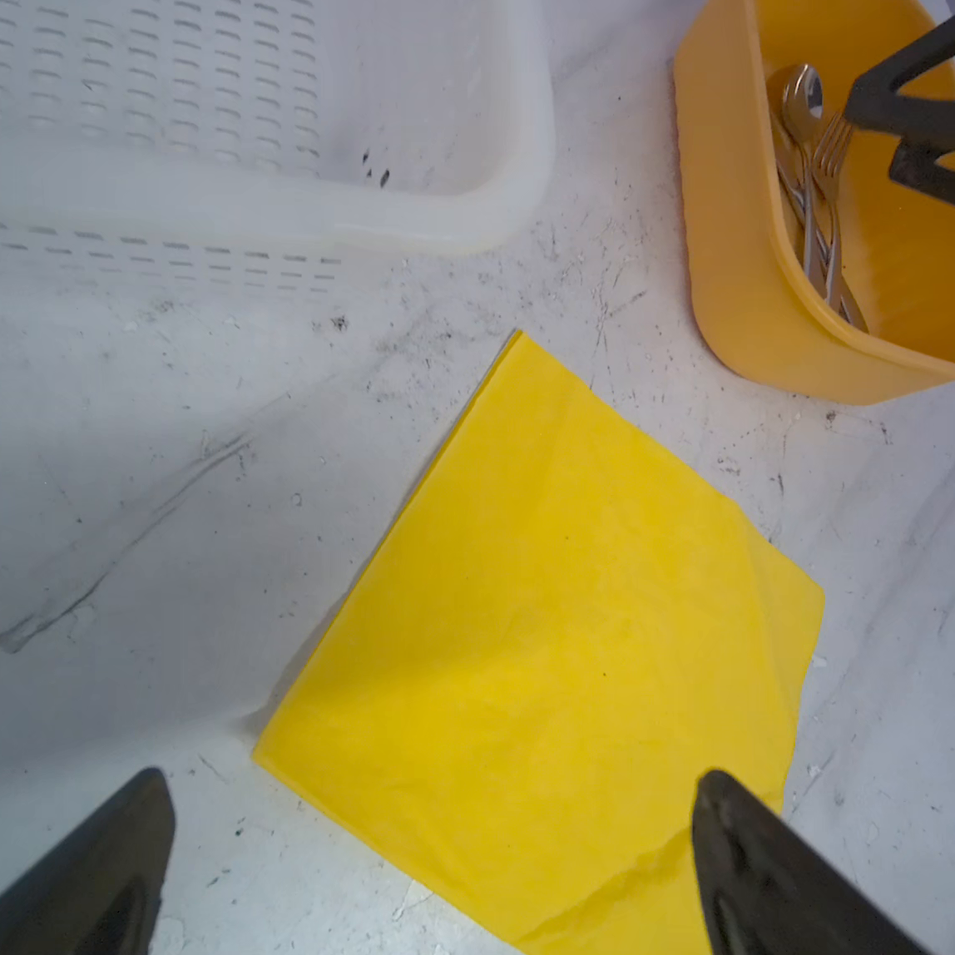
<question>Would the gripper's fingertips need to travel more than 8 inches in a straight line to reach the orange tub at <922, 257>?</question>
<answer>Yes.</answer>
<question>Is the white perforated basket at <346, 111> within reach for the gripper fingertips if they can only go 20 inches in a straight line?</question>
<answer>Yes.</answer>
